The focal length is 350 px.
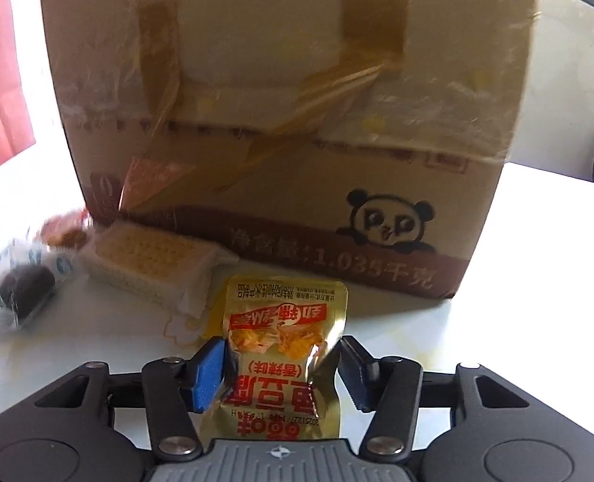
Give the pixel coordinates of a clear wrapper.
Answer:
[155,260]

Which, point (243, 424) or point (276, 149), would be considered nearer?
point (243, 424)

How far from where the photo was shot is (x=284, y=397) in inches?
4.52

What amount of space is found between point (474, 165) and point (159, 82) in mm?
172

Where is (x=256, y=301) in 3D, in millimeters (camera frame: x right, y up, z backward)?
(-17, -25, -145)

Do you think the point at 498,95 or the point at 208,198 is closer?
the point at 498,95

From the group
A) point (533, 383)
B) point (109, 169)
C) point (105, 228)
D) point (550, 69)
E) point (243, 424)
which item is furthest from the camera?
point (550, 69)

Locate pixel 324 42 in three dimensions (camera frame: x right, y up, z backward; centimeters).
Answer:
(1.3, 9.0, -14.1)

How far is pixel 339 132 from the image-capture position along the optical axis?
159 mm

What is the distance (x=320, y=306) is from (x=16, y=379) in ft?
0.60

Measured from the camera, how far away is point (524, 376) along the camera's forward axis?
0.16 metres

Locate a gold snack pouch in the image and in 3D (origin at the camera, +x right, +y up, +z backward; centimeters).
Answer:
(283, 362), at (-0.5, -4.4, -12.2)

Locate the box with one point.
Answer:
(292, 111)

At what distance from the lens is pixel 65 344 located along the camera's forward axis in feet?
0.57

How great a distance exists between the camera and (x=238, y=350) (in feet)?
0.41

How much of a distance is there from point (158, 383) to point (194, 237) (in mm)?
172

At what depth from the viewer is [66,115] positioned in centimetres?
21.0

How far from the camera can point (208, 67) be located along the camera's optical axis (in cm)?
16.2

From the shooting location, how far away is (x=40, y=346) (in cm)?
17.0

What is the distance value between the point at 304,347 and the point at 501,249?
21.0 cm
